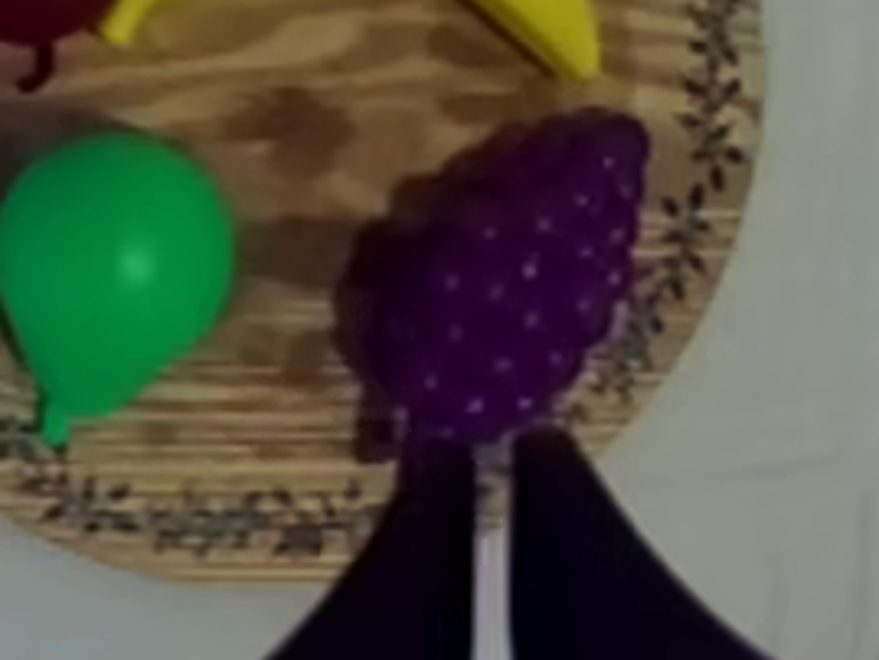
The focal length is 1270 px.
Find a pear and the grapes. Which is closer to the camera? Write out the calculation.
Pear: pixel (116, 263), depth ≈ 34.7 cm
Grapes: pixel (511, 279), depth ≈ 40.1 cm
Depths: 34.7 < 40.1
Closer to the camera: pear
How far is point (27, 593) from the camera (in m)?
0.39
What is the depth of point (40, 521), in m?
0.39
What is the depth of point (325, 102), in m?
0.42
